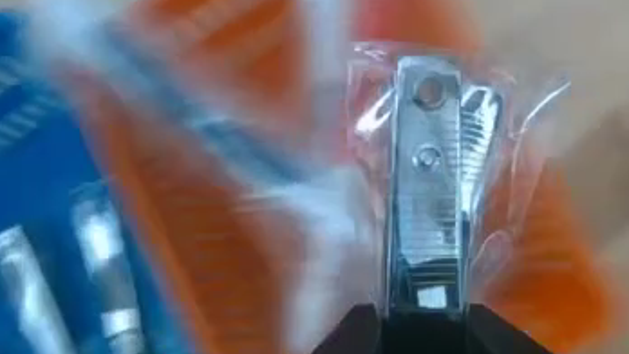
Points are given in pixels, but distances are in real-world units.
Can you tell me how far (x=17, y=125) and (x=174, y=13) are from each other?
10.5 centimetres

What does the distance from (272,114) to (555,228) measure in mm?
99

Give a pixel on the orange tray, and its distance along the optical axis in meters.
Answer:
(523, 242), 0.188 meters

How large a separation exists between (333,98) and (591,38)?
0.367 feet

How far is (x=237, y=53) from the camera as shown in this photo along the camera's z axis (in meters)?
0.20

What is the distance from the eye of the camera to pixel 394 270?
9.9 centimetres

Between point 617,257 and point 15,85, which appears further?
point 15,85

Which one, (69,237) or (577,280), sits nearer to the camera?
(577,280)

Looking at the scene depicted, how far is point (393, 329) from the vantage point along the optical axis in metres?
0.09

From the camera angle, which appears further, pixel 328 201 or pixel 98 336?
pixel 98 336

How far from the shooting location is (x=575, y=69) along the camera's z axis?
0.725ft

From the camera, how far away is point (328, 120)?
183 mm

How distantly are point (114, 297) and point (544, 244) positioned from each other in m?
0.17

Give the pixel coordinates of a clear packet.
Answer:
(423,161)

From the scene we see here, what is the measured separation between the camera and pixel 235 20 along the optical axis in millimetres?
196

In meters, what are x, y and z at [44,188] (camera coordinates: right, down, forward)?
(-0.115, 0.006, 0.264)

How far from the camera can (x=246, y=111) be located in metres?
0.19

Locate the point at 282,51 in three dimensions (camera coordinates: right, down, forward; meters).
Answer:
(-0.009, -0.040, 0.193)

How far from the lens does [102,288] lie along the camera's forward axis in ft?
0.81
